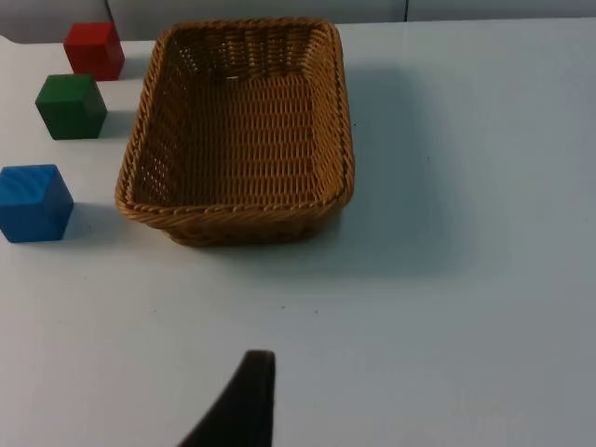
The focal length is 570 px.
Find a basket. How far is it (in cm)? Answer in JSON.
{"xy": [234, 208], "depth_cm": 45.3}
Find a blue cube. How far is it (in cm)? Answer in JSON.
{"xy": [34, 201], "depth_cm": 48.9}
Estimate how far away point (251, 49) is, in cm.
65.5
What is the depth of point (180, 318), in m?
0.463
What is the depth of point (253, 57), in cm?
66.1
